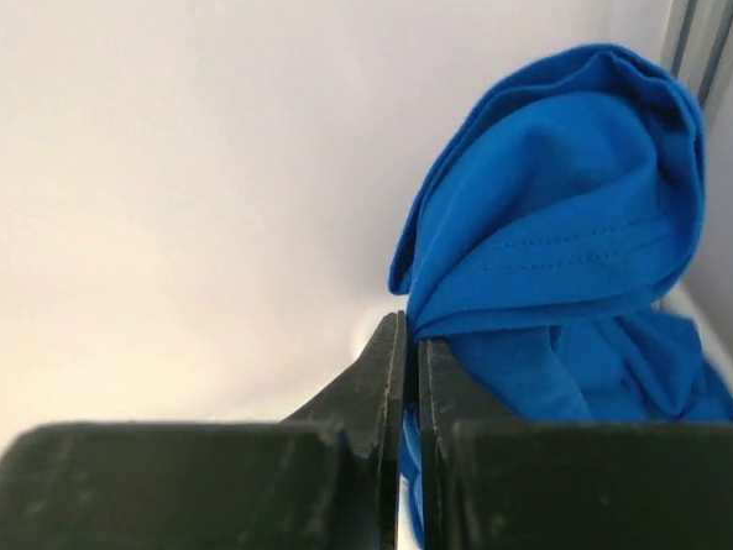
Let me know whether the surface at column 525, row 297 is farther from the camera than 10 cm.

Yep

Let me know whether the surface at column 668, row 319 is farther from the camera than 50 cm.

Nope

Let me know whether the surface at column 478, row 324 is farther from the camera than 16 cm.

Nope

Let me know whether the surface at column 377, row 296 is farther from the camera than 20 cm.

Yep

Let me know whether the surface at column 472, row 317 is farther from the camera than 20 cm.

Nope

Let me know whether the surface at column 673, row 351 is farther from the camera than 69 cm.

Nope

